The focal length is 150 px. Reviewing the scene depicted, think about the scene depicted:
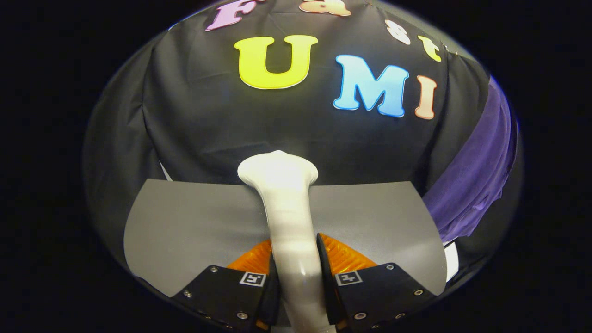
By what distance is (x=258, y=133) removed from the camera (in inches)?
24.46

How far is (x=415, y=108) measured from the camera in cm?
56.2

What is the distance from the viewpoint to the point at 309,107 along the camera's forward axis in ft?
1.934

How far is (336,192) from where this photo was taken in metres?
0.236

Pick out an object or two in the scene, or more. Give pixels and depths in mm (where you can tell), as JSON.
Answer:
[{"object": "grey mat", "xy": [185, 222], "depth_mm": 162}, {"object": "white steamer handle", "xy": [289, 222]}]

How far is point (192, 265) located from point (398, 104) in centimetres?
92.8

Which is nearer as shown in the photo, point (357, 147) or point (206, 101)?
point (206, 101)

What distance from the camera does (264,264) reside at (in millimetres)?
86

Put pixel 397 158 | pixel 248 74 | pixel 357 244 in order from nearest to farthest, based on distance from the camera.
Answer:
pixel 357 244 < pixel 248 74 < pixel 397 158

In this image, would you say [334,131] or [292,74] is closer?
[292,74]

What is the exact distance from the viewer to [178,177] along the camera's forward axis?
0.607m

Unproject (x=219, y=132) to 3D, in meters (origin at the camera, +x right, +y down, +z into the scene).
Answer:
(-0.338, -0.194, 0.557)

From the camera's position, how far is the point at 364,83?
51.6 centimetres

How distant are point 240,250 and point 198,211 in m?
0.093

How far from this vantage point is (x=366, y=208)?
8.33 inches

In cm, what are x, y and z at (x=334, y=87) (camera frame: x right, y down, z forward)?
(14.7, -41.6, 53.8)

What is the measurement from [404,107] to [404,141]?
9.08 inches

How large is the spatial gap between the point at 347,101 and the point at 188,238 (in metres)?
0.732
